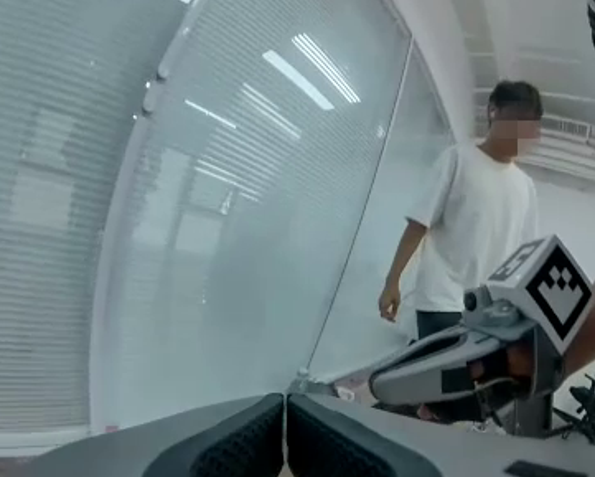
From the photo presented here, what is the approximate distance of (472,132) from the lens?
2.903 metres

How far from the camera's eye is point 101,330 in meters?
0.542

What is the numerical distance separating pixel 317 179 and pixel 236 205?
39.4 centimetres

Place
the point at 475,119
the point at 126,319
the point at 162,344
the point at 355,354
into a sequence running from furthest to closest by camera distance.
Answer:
the point at 475,119 > the point at 355,354 > the point at 162,344 > the point at 126,319

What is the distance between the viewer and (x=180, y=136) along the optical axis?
620 mm

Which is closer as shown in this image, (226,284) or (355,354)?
(226,284)

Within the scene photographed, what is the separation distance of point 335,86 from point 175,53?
660 millimetres

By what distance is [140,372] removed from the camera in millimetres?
651

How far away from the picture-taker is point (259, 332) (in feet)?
3.295

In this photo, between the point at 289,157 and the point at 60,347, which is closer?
the point at 60,347

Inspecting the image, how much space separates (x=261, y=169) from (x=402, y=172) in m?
1.152

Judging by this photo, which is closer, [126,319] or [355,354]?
[126,319]

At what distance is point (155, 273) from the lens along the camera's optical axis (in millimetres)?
649

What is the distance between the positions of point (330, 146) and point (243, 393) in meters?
1.186

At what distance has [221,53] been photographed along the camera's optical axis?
2.085 ft

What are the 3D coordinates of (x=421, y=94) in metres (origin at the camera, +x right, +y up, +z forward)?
(0.869, 1.030, 1.584)

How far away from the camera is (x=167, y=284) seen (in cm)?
68.2

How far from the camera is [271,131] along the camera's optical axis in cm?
82.4

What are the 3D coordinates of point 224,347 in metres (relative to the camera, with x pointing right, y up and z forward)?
(-0.284, -0.423, 0.886)

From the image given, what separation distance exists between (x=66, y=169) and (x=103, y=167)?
0.086 meters

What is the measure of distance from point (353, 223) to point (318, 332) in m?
0.633

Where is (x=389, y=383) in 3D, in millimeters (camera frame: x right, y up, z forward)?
(70, -106, 161)

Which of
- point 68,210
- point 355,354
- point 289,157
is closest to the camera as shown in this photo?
point 68,210
